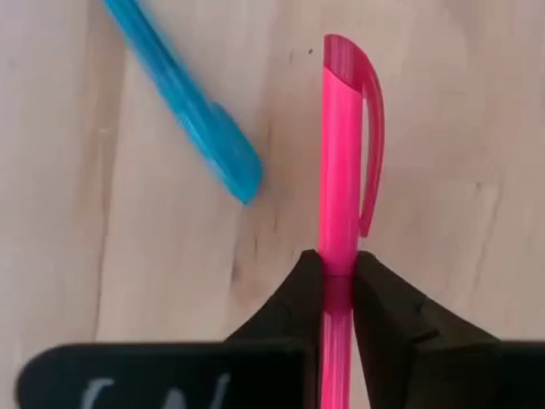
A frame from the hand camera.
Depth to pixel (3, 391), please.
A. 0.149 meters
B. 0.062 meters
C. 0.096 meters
A
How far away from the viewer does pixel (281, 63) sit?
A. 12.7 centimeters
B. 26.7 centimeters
A
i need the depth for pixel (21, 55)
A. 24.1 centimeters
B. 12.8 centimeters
B
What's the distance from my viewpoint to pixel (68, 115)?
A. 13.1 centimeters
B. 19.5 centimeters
A
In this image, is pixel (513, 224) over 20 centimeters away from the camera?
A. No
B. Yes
A
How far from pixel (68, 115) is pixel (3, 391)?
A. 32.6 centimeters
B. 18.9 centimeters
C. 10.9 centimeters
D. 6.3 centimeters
C
